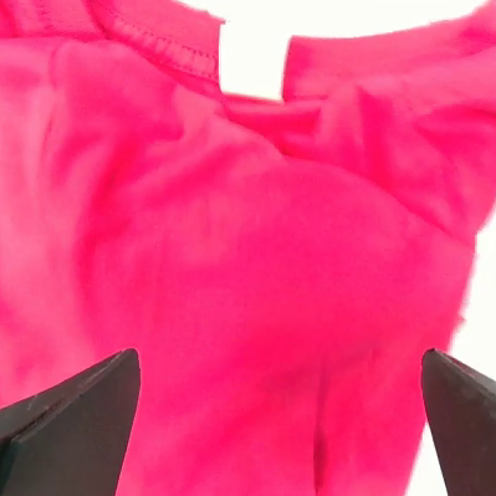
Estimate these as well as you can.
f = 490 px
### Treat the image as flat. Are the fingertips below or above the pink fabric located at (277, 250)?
below

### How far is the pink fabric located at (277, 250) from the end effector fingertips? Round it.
7 cm

